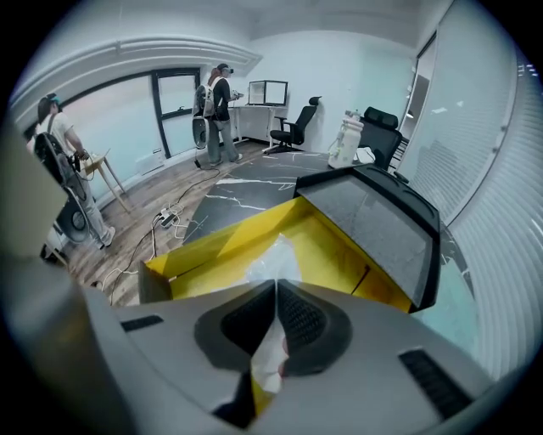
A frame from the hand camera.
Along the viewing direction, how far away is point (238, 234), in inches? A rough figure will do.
6
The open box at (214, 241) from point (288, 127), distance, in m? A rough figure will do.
2.89
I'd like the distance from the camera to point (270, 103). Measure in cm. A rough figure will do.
195
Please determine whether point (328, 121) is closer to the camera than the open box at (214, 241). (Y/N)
N
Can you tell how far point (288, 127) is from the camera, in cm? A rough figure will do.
233
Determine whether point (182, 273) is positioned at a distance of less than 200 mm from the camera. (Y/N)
Y
